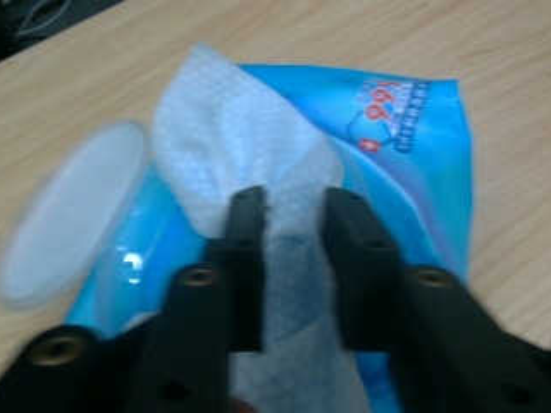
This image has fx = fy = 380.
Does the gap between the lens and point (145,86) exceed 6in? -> Yes
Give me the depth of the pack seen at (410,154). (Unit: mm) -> Roughly 137mm
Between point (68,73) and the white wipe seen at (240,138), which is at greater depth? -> Point (68,73)
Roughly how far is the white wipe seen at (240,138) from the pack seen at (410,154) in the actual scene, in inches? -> Roughly 2.5in
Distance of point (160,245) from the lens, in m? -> Roughly 0.101m
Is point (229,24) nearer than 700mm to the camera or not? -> Yes
